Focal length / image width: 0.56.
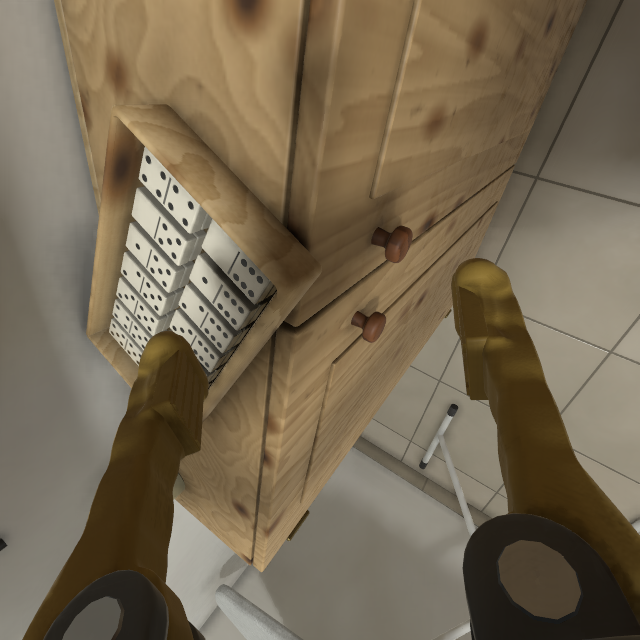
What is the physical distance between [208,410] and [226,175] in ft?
0.664

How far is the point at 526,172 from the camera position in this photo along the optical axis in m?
0.929

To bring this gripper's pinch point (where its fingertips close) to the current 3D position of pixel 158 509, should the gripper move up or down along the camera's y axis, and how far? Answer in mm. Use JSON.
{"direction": "down", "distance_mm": 40}

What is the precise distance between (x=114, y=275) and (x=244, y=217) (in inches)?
6.67

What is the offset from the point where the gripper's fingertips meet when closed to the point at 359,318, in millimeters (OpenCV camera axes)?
(35, -5, 193)

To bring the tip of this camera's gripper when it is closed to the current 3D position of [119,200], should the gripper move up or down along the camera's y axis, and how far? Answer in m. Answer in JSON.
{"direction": "up", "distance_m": 0.081}

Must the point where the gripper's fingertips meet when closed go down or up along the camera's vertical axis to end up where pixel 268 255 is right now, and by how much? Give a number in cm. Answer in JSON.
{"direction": "up", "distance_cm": 3.6}

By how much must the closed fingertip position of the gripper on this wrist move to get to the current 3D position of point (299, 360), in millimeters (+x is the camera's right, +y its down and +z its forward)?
(-15, 26, 133)

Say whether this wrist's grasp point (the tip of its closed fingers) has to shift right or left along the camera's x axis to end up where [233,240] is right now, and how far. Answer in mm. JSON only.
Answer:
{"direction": "left", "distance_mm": 43}

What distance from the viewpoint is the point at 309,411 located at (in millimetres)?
344

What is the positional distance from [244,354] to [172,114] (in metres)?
0.144

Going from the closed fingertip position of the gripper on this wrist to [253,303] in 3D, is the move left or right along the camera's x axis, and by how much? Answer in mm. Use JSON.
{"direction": "left", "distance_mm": 39}

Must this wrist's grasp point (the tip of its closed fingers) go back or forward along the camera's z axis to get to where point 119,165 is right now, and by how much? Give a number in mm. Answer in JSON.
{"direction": "forward", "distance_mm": 84}

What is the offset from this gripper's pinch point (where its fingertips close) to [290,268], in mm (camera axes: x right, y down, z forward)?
(-15, -30, 53)

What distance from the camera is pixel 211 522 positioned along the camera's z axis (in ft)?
1.608

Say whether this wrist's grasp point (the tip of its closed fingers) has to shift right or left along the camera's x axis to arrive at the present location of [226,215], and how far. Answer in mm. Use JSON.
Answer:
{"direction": "left", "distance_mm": 47}

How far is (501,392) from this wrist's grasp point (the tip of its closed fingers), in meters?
0.069

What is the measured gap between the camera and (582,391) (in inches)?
42.68

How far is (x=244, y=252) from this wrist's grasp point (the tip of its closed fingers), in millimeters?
71

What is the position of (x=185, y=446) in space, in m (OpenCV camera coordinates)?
(-0.041, 0.038, 0.112)
